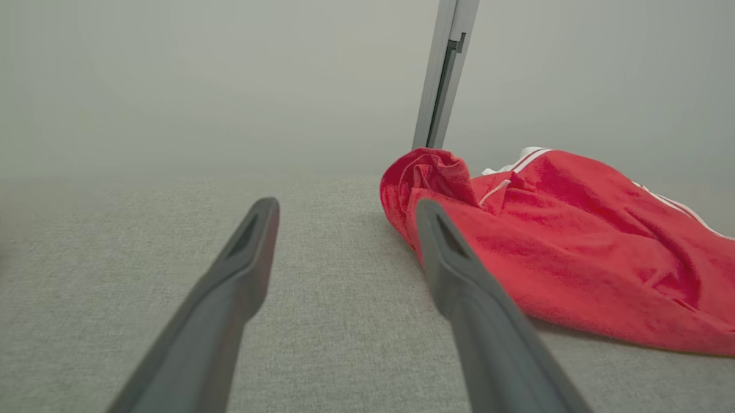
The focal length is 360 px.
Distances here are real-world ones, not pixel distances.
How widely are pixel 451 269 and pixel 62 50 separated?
744 millimetres

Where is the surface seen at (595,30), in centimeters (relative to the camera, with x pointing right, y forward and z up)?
(41.9, 64.1, 32.4)

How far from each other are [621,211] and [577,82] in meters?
0.45

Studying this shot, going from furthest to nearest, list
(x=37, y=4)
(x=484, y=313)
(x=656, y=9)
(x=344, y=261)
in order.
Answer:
1. (x=656, y=9)
2. (x=37, y=4)
3. (x=344, y=261)
4. (x=484, y=313)

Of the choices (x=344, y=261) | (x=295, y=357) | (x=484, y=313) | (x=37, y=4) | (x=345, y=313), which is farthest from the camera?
(x=37, y=4)

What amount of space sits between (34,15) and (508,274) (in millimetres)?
753

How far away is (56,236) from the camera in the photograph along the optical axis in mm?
274

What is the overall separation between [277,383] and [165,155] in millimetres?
609

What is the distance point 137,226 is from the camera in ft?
0.96

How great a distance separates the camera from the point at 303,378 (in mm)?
197

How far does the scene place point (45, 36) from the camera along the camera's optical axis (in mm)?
528

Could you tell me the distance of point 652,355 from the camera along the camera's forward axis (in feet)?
0.76

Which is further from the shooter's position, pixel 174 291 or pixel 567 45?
pixel 567 45

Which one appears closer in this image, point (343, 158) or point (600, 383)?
point (600, 383)

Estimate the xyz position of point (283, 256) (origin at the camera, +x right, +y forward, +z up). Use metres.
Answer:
(-0.064, 0.276, -0.038)

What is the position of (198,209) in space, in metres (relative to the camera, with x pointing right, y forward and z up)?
(-0.154, 0.325, -0.003)

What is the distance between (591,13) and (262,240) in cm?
77.4

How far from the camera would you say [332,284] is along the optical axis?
0.835ft

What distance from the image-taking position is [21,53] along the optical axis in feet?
1.75

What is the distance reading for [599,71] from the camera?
68.7cm

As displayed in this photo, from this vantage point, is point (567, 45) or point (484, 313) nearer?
point (484, 313)

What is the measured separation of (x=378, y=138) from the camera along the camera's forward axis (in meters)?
0.70

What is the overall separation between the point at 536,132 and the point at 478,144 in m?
0.12
